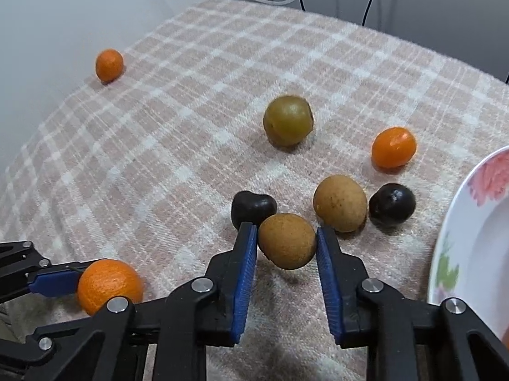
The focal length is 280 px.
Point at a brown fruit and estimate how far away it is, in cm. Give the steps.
Location: (287, 238)
Edges: (286, 213), (286, 269)
Size in the image = 269 − 213 = 56 px
True size ≈ 2.4 cm
Distance from the camera = focal length × true size / size in the image = 280 × 2.4 / 56 = 12.0 cm
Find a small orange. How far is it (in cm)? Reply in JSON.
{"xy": [108, 279], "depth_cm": 11.0}
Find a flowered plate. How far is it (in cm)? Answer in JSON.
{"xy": [489, 260], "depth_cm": 11.4}
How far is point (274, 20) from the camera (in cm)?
29.7
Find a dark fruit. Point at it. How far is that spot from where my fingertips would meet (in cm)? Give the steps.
Where the fingertips would meet: at (285, 239), depth ≈ 12.9 cm
Dark fruit: at (252, 207), depth ≈ 14.2 cm
Ahead = object depth − fingertip depth = 14.2 − 12.9 = 1.3 cm
Right of the fingertips ≈ -1.7 cm
Down from the fingertips ≈ -1.3 cm
Distance = √(ahead² + right² + down²) = √(1.3² + (-1.7)² + (-1.3)²) = 2.5 cm
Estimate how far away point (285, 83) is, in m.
0.23
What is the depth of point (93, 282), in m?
0.11
